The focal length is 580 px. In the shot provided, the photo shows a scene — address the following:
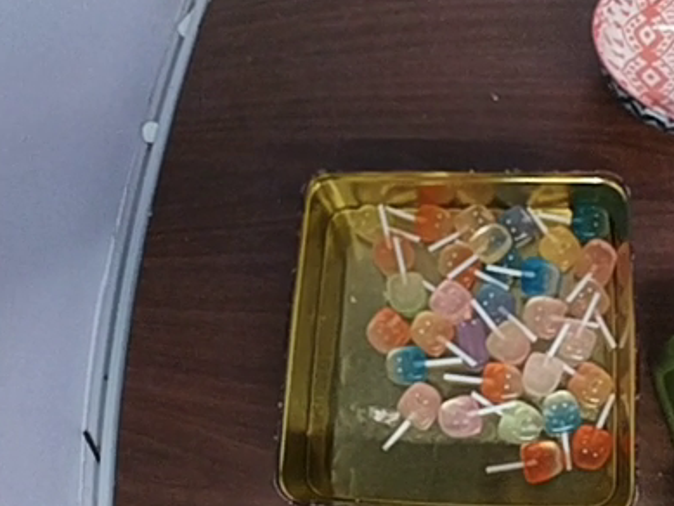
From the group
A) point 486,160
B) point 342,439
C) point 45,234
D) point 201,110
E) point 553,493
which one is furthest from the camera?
point 201,110

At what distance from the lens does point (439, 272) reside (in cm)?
32.0

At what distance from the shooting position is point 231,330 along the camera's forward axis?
353 mm

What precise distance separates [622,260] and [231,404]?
23.6 cm

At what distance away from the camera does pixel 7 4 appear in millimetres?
317

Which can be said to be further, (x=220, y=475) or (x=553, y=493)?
(x=220, y=475)

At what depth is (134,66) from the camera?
44.9 cm

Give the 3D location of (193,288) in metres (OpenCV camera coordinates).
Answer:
(-0.093, 0.022, 0.370)

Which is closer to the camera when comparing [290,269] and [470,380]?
[470,380]

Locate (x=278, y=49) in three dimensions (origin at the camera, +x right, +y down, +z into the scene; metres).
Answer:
(-0.047, -0.150, 0.417)

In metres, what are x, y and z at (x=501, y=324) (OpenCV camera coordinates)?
(0.087, 0.038, 0.301)

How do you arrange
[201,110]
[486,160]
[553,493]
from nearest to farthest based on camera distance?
[553,493]
[486,160]
[201,110]

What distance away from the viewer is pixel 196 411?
1.126 ft

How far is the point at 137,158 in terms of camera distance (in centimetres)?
44.1

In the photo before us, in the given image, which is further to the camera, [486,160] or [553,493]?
[486,160]

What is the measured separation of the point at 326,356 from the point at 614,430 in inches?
6.29

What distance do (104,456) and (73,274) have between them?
0.421 ft

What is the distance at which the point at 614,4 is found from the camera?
1.000ft

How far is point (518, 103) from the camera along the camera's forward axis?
0.352 metres

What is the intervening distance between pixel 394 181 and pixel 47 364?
0.861ft

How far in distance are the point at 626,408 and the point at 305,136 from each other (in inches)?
10.18

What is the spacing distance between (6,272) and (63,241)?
5.7 centimetres

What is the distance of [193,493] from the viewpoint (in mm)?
328
